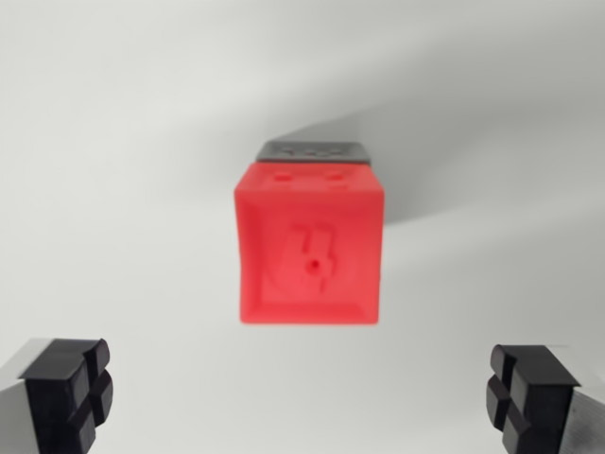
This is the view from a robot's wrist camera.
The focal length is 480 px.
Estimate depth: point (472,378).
about 318 mm

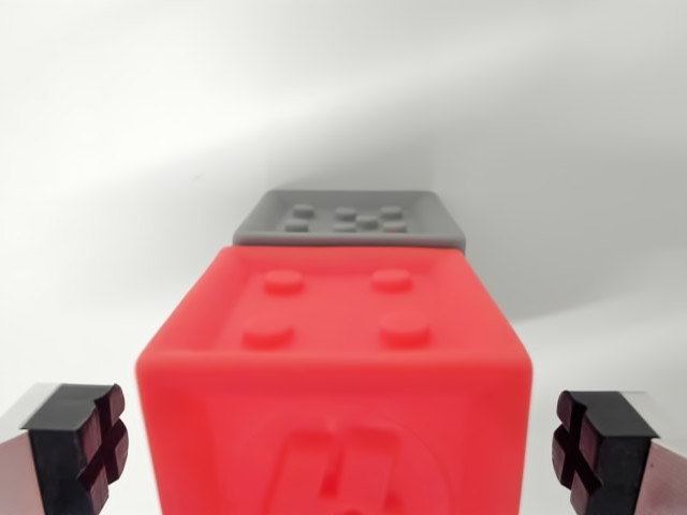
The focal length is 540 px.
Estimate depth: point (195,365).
about 74 mm

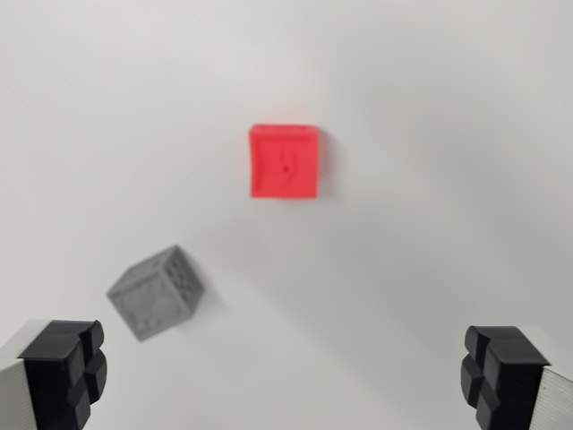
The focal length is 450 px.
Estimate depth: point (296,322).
about 455 mm

